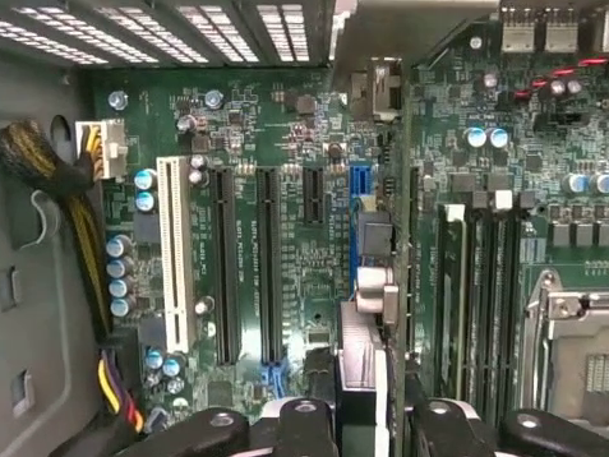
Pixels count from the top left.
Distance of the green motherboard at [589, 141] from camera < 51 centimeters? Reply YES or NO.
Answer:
YES.
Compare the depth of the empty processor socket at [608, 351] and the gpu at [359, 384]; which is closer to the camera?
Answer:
Pretty sure it's the gpu.
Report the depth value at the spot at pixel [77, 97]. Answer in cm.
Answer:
It's roughly 21.8 centimeters from the lens.
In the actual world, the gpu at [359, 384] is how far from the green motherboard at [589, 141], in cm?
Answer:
I get 16.8 centimeters.
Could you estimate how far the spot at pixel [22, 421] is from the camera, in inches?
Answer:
The spot at pixel [22, 421] sits about 7.2 inches away.
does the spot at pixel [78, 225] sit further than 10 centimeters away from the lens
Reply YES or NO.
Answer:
YES.
